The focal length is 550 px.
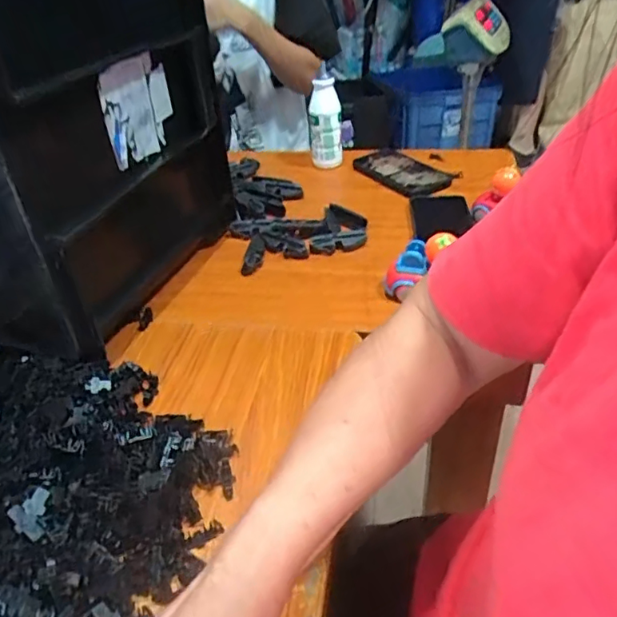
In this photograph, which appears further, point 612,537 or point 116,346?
point 116,346

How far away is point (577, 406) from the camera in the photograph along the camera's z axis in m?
0.238

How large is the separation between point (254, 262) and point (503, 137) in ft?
7.443

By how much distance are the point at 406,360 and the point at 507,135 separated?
100.55 inches

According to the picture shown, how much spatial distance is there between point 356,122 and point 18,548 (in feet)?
6.945

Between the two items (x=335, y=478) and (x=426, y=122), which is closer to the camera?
(x=335, y=478)

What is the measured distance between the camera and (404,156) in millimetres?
954

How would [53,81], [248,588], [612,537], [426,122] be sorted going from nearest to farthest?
[612,537]
[248,588]
[53,81]
[426,122]

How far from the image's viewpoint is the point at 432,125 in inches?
97.97

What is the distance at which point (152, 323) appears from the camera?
0.616m

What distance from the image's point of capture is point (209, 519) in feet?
1.342

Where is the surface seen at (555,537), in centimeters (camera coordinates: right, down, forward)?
(10.3, 9.5, 23.0)

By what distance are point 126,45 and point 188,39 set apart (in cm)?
12.5

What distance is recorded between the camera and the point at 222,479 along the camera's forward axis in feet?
1.428

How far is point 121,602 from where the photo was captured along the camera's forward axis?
0.350 metres

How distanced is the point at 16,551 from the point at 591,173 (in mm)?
397

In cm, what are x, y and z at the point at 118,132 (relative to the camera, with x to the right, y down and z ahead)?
(-18.7, -17.4, 54.7)

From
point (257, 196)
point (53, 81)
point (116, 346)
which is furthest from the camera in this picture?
point (257, 196)

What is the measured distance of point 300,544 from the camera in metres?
0.272

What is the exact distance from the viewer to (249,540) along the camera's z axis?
27.0 cm

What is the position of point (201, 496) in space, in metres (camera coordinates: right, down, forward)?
(-0.083, 0.146, 0.430)

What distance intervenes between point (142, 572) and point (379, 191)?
62.9 centimetres
